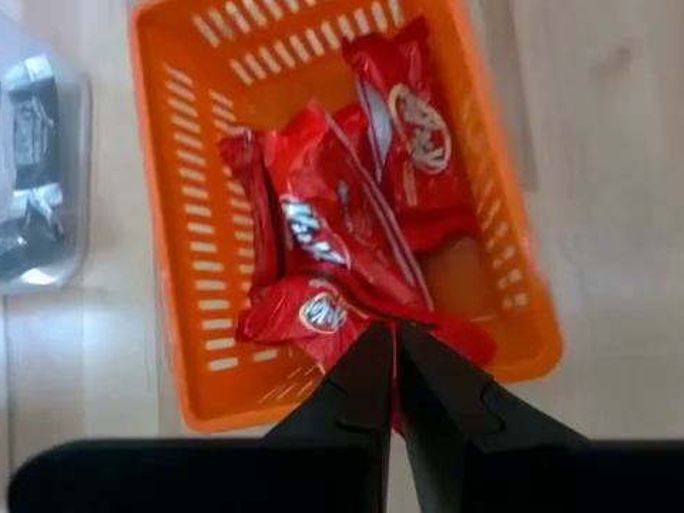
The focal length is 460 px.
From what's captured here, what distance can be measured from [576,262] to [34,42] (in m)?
0.28

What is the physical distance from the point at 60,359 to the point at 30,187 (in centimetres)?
8.8

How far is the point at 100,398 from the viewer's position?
22.3 cm

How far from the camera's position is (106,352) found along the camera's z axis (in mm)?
226

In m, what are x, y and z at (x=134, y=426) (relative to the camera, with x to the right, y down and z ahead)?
(-0.097, 0.079, 0.215)

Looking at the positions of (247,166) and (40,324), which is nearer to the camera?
(247,166)

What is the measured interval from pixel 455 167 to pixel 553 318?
0.07m

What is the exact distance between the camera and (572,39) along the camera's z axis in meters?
0.17

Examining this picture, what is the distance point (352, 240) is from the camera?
0.15 metres

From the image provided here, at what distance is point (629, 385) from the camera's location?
0.15 metres

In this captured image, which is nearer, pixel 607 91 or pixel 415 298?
pixel 415 298

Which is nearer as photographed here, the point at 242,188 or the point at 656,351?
the point at 656,351

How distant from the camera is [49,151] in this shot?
0.770 ft

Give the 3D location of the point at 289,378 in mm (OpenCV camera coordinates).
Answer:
(-19, 44, 167)

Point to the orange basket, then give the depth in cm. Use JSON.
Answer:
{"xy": [198, 305], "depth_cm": 15.7}

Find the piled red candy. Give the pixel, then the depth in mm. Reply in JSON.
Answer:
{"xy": [348, 235], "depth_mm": 149}

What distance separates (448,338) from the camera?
0.12 meters

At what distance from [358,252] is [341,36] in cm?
9.6

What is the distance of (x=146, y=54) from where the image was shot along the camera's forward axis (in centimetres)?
16.5
